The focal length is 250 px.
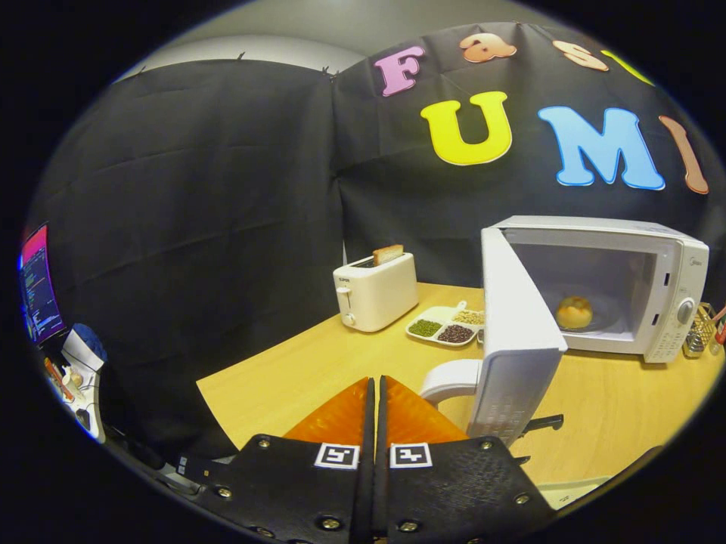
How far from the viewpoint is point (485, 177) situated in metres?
0.63

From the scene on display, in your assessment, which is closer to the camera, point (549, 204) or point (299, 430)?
point (299, 430)

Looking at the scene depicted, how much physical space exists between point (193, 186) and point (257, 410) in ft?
2.39

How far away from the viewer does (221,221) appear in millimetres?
689

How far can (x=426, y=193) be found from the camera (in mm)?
775

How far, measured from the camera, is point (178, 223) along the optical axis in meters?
0.59

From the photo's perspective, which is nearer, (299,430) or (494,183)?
(299,430)

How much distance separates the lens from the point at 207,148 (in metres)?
0.59

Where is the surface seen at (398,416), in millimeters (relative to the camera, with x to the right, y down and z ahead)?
(15, 76, 94)

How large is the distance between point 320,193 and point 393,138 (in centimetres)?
37.4

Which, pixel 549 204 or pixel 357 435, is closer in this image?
pixel 357 435

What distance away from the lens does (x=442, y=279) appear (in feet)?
2.70

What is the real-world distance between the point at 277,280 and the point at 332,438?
0.83 m

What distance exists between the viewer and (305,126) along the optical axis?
0.83 meters

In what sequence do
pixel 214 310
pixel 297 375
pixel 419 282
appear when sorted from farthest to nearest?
pixel 419 282, pixel 214 310, pixel 297 375

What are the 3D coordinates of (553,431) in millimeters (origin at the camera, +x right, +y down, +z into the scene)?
(214, 209, 157)

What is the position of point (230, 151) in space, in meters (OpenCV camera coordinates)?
(-0.459, -0.469, 0.655)

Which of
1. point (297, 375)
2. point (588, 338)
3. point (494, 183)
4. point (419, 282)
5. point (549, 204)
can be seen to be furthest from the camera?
point (419, 282)

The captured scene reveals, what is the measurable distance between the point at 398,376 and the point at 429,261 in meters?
0.55

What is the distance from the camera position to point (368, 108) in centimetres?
81.0

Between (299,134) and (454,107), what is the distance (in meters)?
0.59

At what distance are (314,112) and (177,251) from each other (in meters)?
0.82

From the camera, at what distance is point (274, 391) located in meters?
0.37
